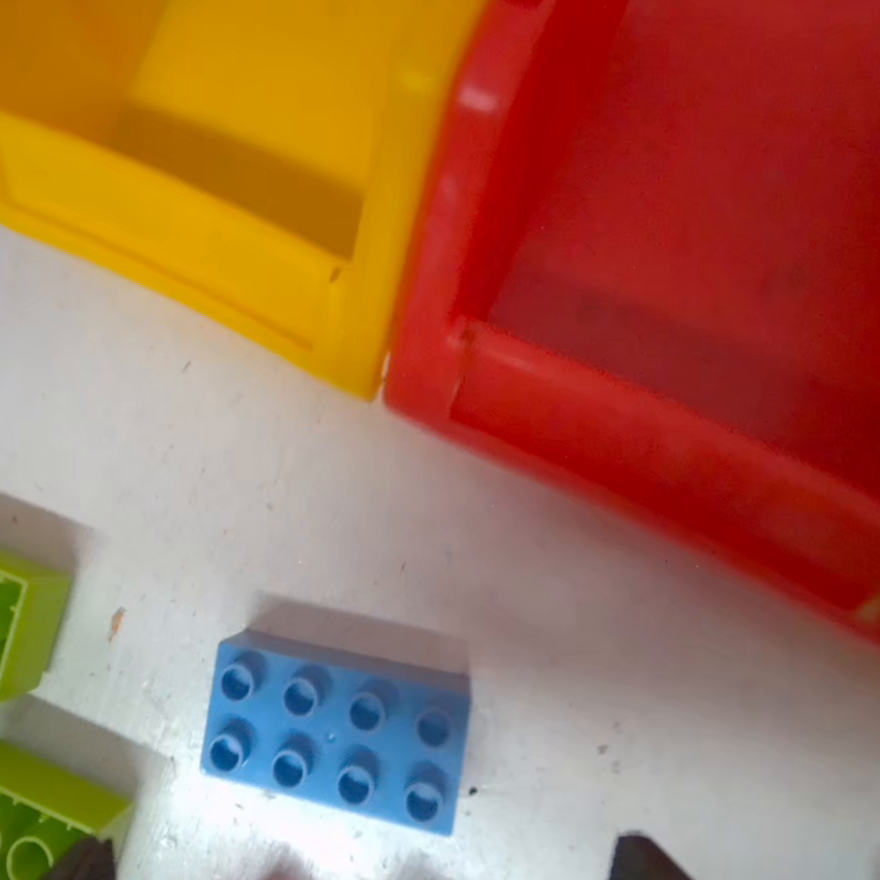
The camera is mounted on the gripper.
How long do you think the blue brick is? Answer in meters.
Answer: 0.064 m end to end.
depth of the blue brick
Answer in meters.
Answer: That's 0.158 m.
